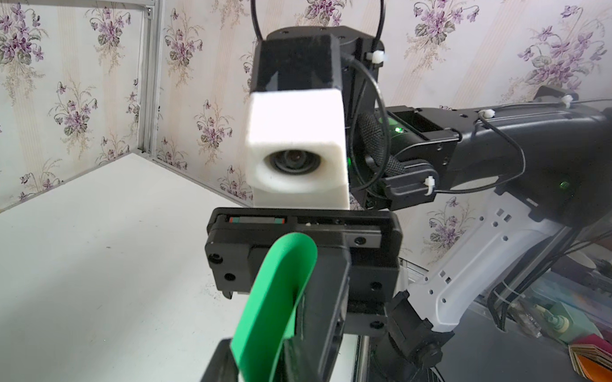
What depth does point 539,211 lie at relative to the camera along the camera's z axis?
1.293 feet

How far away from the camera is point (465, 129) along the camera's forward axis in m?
0.28

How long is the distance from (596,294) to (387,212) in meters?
1.06

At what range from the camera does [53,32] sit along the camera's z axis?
51.3 cm

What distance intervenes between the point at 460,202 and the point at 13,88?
957 millimetres

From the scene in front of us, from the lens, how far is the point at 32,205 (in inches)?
21.25

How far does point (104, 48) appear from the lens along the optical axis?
25.08 inches

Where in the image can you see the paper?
(270, 324)

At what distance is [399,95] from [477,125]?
0.43 meters

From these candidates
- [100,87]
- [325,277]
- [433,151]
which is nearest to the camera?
[325,277]

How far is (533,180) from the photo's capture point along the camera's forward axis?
1.273 ft

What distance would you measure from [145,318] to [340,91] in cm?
50.3

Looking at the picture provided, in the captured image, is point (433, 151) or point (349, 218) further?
point (433, 151)

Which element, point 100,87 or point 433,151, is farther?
point 100,87

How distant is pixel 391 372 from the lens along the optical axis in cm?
51.7

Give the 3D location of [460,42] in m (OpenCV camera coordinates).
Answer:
(0.297, -0.277, 0.634)

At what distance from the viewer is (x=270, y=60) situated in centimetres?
10.0

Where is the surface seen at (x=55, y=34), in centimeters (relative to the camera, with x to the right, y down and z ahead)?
(-49.8, -29.1, 51.9)
